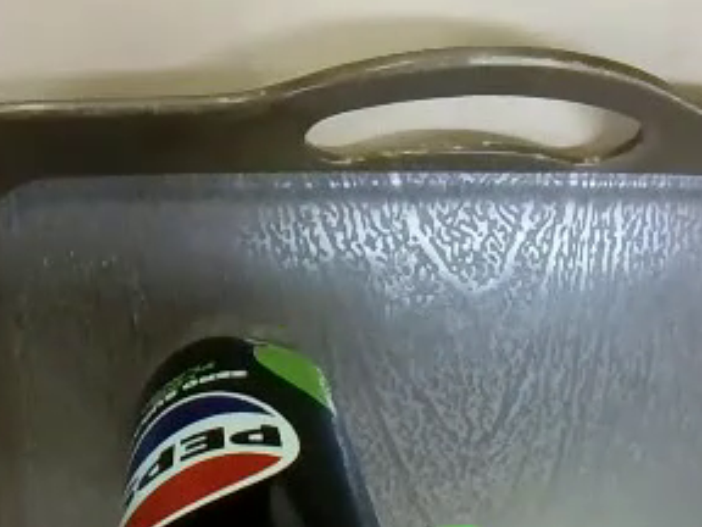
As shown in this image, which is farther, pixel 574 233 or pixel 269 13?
pixel 574 233

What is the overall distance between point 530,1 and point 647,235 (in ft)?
0.23

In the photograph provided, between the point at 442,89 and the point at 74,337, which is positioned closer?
the point at 442,89

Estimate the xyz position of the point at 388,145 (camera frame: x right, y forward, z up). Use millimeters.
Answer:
(10, 217, 29)

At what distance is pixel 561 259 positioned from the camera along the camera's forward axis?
0.766ft

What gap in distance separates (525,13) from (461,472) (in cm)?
12.5

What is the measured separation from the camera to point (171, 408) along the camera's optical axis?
0.575 ft

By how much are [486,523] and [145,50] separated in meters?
0.16

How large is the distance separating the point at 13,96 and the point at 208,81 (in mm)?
48

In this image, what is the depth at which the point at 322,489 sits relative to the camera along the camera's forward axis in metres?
0.14

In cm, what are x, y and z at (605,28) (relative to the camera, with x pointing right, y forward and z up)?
(6.9, 22.3, 6.2)

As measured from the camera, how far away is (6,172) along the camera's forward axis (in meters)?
0.19

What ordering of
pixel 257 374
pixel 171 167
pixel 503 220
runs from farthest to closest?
pixel 503 220 → pixel 171 167 → pixel 257 374

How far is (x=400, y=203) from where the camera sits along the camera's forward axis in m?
0.22

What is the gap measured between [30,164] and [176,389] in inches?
2.48

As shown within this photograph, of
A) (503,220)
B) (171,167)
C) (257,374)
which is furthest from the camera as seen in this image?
(503,220)

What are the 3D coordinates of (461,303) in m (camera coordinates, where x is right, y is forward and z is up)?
(0.029, 0.231, -0.010)

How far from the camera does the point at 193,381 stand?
184 mm

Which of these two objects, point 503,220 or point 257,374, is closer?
point 257,374

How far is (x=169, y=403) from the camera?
0.18 m

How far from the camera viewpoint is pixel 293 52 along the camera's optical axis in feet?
0.69

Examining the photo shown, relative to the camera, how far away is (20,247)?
0.677ft

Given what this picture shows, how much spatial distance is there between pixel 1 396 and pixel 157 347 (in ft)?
0.14
